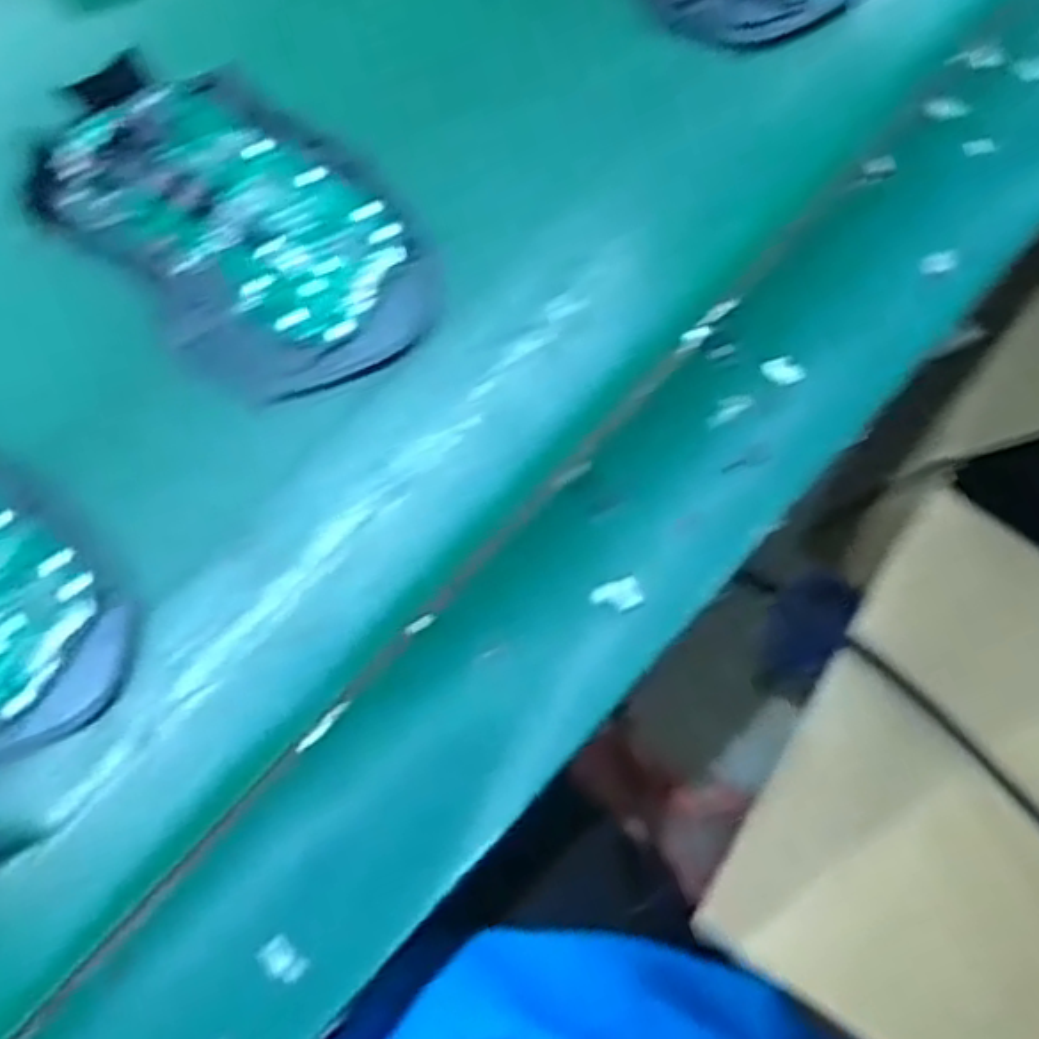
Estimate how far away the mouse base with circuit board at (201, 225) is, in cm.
29.8
